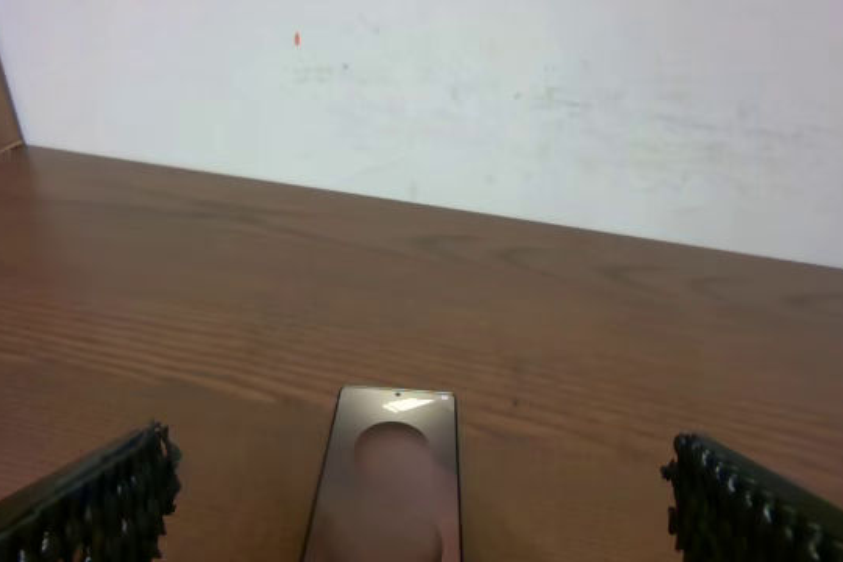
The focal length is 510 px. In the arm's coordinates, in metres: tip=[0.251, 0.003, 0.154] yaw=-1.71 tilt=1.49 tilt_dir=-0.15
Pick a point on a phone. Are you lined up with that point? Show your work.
Phone: pixel (386, 509)
Where the gripper would land if it went straight down: below the image
Gap right in the image ≈ -0.003 m
Gap up in the image ≈ 0.104 m
Image right, in the arm's axes = (cos(yaw), sin(yaw)) = (cos(-1.71), sin(-1.71)) = (-0.139, -0.990)
Image up, in the arm's axes = (-sin(yaw), cos(yaw)) = (0.990, -0.139)
Move = gap right · image right + gap up · image up = -0.003 · (-0.139, -0.990) + 0.104 · (0.990, -0.139) = (0.103, -0.011) m
Target = tip + move = (0.251, 0.003) + (0.103, -0.011) = (0.354, -0.008) m
Length of the move = √(0.103² + (-0.011)²) = 0.104 m
Lined up (within 0.02 m)? 0.104 ≥ 0.02, so no
